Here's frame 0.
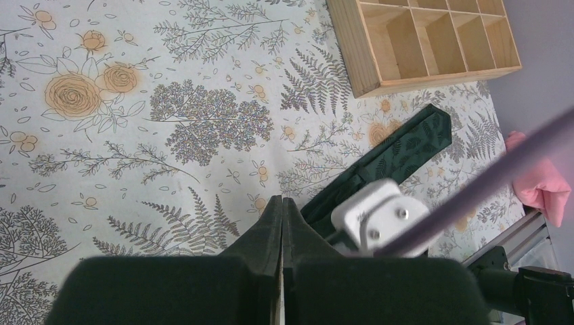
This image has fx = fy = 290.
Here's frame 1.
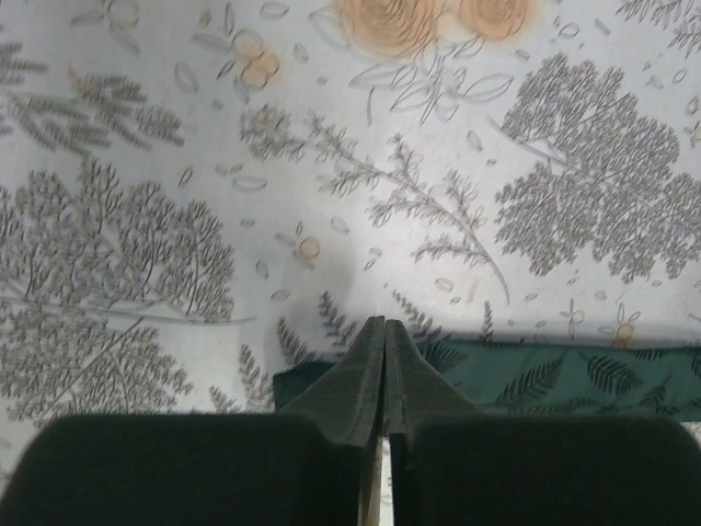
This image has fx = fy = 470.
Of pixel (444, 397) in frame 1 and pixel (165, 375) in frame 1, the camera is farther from pixel (165, 375) in frame 1.
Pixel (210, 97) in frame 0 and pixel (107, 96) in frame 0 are 9.4 cm apart.
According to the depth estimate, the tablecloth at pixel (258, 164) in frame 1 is 17.0 cm from the camera.
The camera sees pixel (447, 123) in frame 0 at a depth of 50.6 cm.
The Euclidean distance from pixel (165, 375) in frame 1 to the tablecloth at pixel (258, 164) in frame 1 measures 8.7 cm.
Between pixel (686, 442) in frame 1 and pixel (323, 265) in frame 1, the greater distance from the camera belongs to pixel (323, 265) in frame 1.
